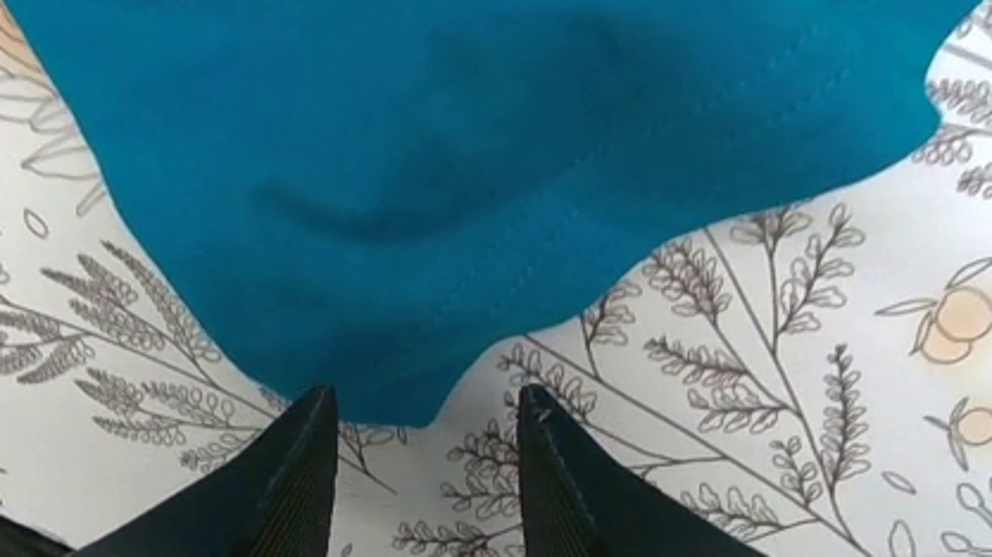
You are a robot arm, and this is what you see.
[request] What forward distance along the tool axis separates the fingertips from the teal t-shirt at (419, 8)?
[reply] 4 centimeters
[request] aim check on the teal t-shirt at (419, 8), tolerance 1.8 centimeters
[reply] no
